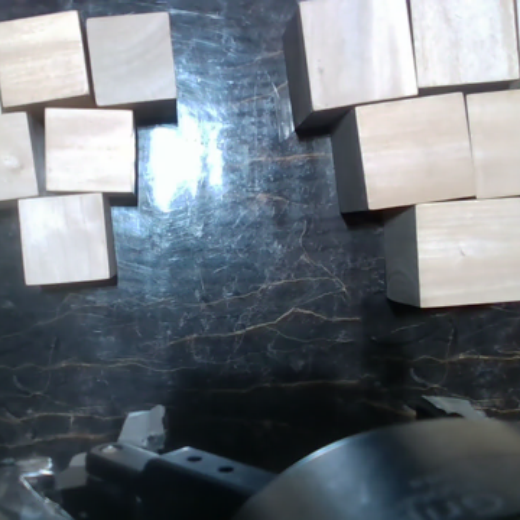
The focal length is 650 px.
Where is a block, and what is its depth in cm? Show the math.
Location: (455, 243)
Endpoints: (452, 203), (459, 305)
Apparent span = √((459 - 452)² + (305 - 203)²) = 102 px
Real span ≈ 5.7 cm
Depth = focal length × real span / apparent span = 650 × 5.7 / 102 = 36.3 cm
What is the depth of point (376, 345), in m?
0.43
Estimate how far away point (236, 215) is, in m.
0.42
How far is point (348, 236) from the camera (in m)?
0.42
